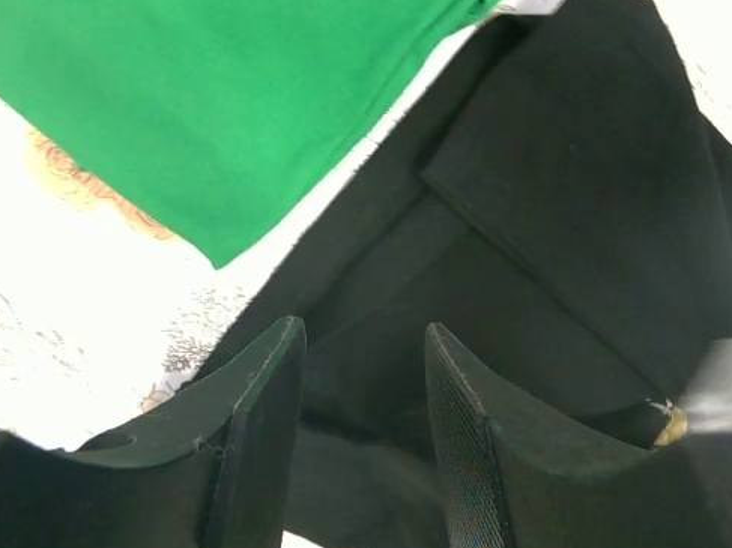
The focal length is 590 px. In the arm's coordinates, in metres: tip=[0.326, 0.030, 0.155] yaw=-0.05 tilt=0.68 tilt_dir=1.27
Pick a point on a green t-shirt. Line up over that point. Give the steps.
Green t-shirt: at (226, 32)
Spot straight below the gripper: (307, 238)
Error right in the image ≈ -0.032 m
Error up in the image ≈ 0.088 m
Image right, in the arm's axes = (cos(yaw), sin(yaw)) = (cos(-0.05), sin(-0.05)) = (0.999, -0.050)
Image up, in the arm's axes = (-sin(yaw), cos(yaw)) = (0.050, 0.999)
Move = error right * image right + error up * image up = -0.032 * (0.999, -0.050) + 0.088 * (0.050, 0.999) = (-0.028, 0.090) m
Goal = tip + move = (0.326, 0.030) + (-0.028, 0.090) = (0.298, 0.120) m
Length of the move = sqrt((-0.028)^2 + 0.090^2) = 0.094 m
Lined up already (within 0.02 m)? 0.094 >= 0.02, so no
